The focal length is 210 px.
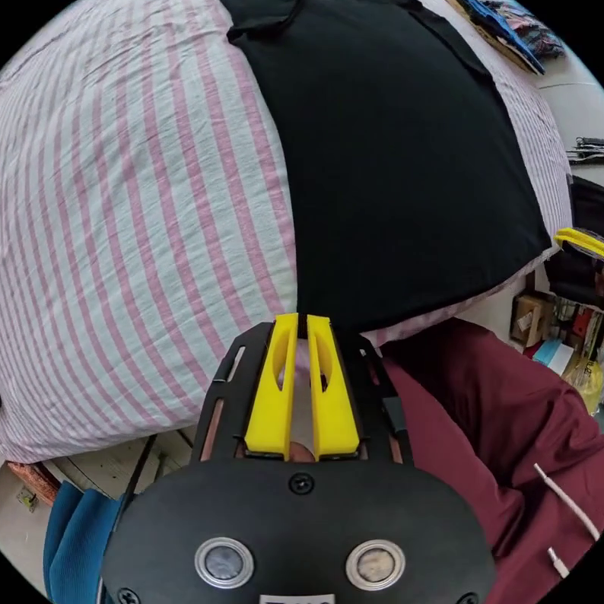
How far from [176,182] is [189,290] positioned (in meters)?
0.114

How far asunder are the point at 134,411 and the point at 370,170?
0.404 meters

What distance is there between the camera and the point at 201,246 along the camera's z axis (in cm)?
19.4

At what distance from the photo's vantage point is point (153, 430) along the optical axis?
0.228 m

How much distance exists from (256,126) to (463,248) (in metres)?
0.277

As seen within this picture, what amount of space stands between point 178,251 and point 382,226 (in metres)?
0.207

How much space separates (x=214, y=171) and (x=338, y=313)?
192mm

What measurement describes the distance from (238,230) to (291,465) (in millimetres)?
196

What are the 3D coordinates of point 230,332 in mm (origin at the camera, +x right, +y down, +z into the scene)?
(-72, 30, 209)

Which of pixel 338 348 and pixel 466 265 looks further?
pixel 466 265

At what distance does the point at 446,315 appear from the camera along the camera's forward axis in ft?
0.857

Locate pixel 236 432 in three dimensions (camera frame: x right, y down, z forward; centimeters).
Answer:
(-2.1, 4.3, 6.1)

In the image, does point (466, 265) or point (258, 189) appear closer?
point (258, 189)

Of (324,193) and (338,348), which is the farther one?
(324,193)

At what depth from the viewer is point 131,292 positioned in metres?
0.186

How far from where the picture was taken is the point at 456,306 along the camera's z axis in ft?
0.845

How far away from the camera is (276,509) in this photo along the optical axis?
1.43 inches

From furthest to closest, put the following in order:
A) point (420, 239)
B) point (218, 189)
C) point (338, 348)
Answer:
point (420, 239) > point (218, 189) > point (338, 348)

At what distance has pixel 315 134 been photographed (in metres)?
0.180

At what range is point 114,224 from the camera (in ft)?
0.563

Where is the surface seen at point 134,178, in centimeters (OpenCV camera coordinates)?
(-17.6, -13.7, 16.6)

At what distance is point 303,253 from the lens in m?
0.205

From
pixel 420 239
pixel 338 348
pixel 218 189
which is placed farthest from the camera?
pixel 420 239
